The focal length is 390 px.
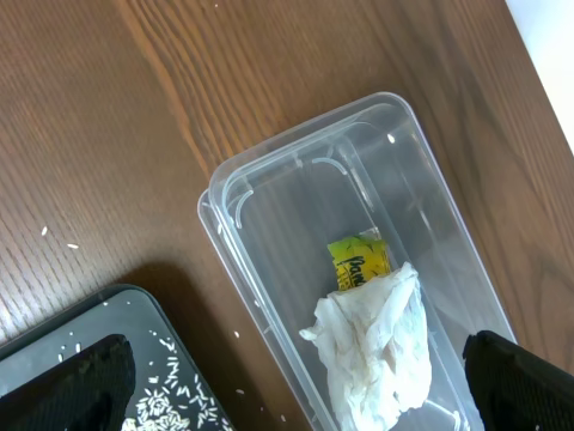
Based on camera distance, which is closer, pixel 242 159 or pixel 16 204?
pixel 242 159

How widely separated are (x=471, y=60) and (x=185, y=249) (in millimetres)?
327

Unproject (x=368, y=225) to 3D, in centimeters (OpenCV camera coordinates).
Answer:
(7.2, 0.9, 33.8)

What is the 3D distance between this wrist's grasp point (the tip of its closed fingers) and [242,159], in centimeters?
13.6

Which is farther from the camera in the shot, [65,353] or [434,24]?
[434,24]

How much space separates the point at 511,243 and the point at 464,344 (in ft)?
0.373

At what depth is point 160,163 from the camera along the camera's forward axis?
11.80 inches

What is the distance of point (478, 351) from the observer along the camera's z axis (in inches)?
3.30

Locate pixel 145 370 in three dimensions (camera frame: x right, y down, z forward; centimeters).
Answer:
(-10.4, 11.4, 28.6)

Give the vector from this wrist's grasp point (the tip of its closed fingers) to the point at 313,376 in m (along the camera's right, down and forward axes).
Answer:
(0.021, 0.099, 0.224)

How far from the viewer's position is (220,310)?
0.306 metres

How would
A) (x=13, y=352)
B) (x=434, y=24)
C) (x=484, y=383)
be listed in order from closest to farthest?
(x=484, y=383)
(x=13, y=352)
(x=434, y=24)

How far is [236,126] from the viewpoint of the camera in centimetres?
31.6

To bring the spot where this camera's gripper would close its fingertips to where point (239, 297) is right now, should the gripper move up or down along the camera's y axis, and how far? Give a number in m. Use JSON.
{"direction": "down", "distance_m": 0.031}

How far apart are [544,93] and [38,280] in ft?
1.631

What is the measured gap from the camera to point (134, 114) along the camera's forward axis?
29.7 centimetres

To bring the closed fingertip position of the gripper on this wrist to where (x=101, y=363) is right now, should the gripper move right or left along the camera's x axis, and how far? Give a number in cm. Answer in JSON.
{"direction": "left", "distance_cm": 4.1}

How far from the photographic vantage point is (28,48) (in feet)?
0.922

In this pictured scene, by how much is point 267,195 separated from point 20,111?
186 mm

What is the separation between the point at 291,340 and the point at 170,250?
0.395 feet

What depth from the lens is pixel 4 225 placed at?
0.894 ft

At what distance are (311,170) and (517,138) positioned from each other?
0.750 ft

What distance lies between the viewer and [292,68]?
0.330 metres

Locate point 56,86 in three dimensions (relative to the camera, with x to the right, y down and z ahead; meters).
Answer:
(-0.167, -0.094, 0.285)

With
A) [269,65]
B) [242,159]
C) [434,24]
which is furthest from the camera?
[434,24]

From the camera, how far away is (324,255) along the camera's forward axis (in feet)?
1.077
